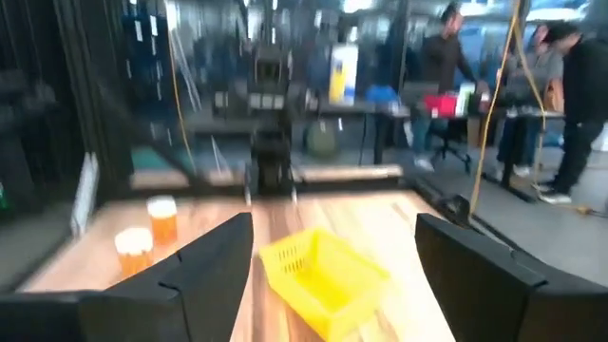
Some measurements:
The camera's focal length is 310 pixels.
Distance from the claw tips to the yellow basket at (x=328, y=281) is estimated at 38 cm.
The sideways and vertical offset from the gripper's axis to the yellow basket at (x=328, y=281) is 2 cm to the right and 26 cm down.
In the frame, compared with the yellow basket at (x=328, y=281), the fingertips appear higher.
